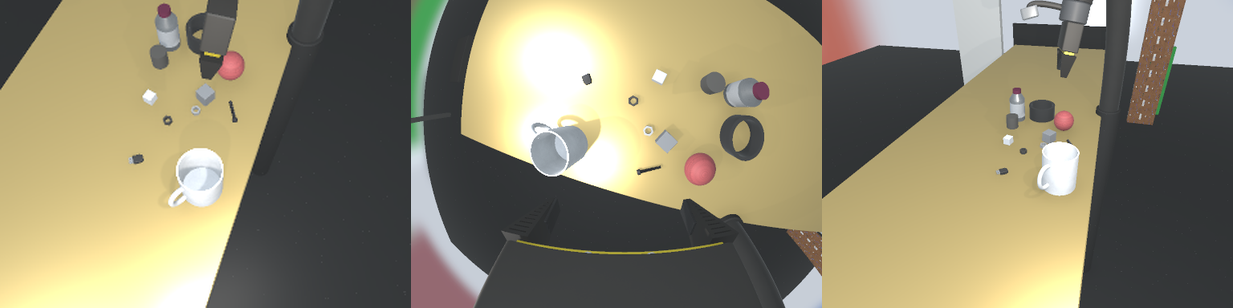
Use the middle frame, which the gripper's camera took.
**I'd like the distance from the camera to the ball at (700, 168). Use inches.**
Depth: 11.4 inches.

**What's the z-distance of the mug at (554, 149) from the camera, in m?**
Maybe 0.389 meters.

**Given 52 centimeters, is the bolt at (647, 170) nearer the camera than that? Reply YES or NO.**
YES

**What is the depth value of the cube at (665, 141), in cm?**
That's 32.0 centimeters.

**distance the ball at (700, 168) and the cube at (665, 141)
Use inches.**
That's roughly 3.3 inches.

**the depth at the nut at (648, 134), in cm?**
That's 34.4 centimeters.

